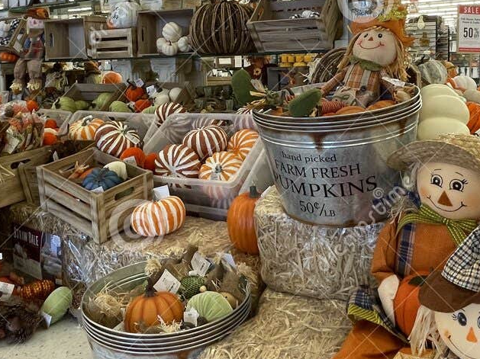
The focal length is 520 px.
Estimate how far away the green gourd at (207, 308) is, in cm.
167.4
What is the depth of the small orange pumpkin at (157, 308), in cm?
165.9
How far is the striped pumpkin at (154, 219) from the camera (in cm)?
227.5
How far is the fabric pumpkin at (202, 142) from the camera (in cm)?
272.3
